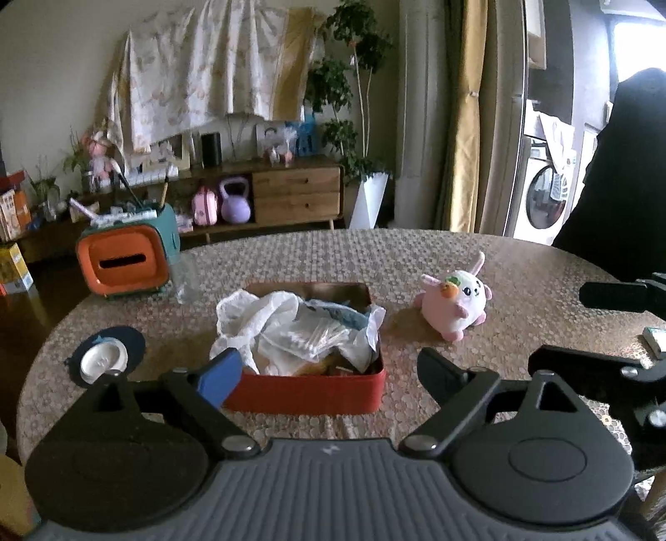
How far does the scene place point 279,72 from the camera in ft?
5.161

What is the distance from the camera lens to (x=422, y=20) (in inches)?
50.70

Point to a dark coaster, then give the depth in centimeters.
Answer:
[133,339], 41.5 centimeters

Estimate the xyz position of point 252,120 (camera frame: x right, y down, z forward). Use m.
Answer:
(-0.493, -0.995, 1.760)

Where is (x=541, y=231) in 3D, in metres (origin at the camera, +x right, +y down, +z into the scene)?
(1.556, -0.336, 1.881)

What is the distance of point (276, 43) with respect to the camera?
146.7 centimetres

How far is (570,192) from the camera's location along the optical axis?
1818 millimetres

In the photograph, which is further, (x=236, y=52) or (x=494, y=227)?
(x=494, y=227)

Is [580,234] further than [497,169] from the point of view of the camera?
No

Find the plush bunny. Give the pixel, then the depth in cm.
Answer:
(456, 306), 40.0 cm

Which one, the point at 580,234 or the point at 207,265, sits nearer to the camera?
the point at 207,265

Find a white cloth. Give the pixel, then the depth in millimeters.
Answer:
(254, 316), 348 millimeters

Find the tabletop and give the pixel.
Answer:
(416,258)

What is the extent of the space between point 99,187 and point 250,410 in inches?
77.20

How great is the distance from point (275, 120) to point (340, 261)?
1.459 metres

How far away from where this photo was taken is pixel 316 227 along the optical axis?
76.69 inches

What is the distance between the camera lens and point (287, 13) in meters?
1.387

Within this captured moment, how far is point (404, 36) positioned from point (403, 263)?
1.637 meters

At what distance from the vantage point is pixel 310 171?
1.687 m

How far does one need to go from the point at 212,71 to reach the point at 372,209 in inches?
52.35

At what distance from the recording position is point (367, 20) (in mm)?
1275

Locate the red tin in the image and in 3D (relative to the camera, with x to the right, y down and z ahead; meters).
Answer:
(306, 393), at (-0.024, 0.121, 0.306)
